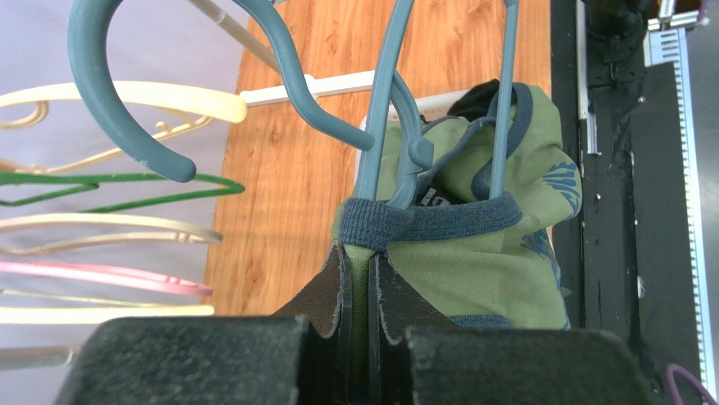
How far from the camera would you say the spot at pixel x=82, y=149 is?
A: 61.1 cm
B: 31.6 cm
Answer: A: 61.1 cm
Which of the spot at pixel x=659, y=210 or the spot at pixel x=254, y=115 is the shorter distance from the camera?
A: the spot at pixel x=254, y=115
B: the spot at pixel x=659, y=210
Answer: B: the spot at pixel x=659, y=210
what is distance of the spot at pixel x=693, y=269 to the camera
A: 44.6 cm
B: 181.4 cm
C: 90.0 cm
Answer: A: 44.6 cm
